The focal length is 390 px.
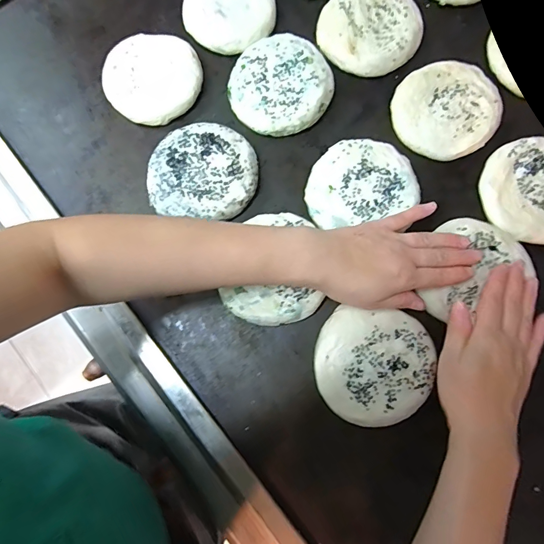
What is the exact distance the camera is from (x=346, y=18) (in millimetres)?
464

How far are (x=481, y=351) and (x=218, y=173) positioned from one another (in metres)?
0.32

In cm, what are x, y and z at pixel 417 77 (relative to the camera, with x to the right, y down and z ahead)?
(17.2, -23.0, 46.0)

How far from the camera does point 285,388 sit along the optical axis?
41.0 cm

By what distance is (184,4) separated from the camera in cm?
47.5

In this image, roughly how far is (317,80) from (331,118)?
4.5 centimetres

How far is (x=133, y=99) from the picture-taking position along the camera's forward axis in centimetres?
45.1

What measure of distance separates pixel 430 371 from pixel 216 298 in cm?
23.5

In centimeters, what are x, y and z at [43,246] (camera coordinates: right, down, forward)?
(-16.0, -1.8, 27.3)

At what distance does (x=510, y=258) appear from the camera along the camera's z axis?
0.42m

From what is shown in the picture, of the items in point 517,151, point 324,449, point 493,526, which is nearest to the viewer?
point 493,526

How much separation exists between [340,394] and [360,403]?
0.02 meters

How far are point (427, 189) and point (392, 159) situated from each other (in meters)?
0.06

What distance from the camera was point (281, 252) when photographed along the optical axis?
1.077ft

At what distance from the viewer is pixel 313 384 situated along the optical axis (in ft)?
1.34

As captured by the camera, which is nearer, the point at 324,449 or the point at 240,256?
the point at 240,256

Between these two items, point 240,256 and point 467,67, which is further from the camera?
point 467,67

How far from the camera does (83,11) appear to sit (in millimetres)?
497

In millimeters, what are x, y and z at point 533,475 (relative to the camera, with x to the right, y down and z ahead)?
(267, 208, 399)

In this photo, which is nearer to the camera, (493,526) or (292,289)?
(493,526)

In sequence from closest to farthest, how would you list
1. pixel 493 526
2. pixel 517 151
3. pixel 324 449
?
pixel 493 526 → pixel 324 449 → pixel 517 151

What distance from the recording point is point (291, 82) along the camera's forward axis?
451mm

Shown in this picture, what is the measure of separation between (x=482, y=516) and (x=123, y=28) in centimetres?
63.3
